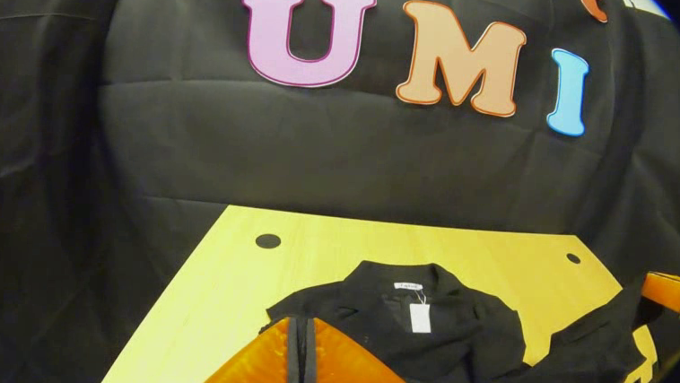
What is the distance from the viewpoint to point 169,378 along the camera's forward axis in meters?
0.214

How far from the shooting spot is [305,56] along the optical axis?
579 mm

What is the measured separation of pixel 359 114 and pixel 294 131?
0.513 feet

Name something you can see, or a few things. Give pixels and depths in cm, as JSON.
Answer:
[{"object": "yellow wooden table", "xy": [215, 303], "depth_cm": 35.7}, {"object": "black cloth wall", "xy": [287, 152], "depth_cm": 66.1}, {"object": "black buttoned garment", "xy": [448, 335], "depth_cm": 32.0}]

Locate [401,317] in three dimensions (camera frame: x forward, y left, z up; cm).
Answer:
(35.8, -9.1, -19.8)

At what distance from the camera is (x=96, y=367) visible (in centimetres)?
40.9

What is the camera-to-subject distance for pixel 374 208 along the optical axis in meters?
0.724

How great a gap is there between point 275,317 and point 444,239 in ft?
1.475

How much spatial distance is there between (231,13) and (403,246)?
29.25 inches

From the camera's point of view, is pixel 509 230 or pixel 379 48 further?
pixel 509 230

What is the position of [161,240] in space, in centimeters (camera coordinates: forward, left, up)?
(73.8, 54.8, -17.2)

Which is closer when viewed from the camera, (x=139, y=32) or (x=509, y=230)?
(x=139, y=32)

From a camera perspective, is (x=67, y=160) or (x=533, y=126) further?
(x=533, y=126)

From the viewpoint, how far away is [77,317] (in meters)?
0.409

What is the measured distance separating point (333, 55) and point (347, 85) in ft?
0.286

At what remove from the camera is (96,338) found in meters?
0.463

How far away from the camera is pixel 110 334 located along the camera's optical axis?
1.757 feet

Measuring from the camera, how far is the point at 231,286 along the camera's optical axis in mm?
400
